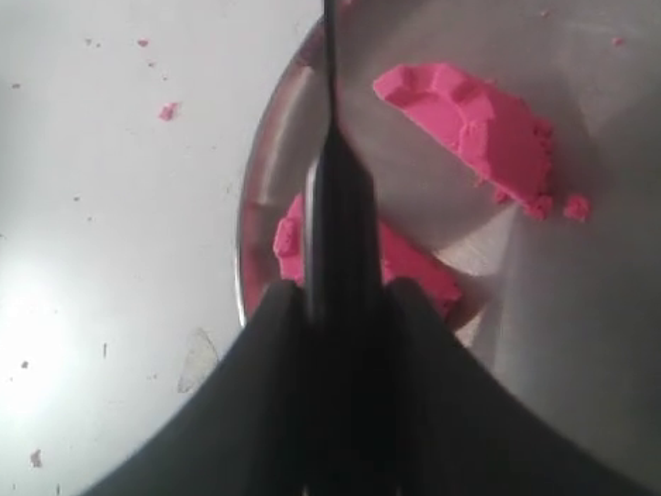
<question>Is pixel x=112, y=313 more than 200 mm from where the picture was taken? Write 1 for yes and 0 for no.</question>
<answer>1</answer>
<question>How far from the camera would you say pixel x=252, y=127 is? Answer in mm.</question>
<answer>382</answer>
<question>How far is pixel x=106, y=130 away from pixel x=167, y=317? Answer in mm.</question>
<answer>158</answer>
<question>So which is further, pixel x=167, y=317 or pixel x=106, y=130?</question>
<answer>pixel x=106, y=130</answer>
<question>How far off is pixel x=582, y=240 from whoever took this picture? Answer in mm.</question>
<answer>259</answer>
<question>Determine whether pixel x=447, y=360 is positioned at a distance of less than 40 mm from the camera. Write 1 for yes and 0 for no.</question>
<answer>0</answer>
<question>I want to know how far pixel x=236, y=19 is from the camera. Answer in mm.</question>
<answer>418</answer>
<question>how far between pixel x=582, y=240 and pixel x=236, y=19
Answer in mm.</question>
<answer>260</answer>
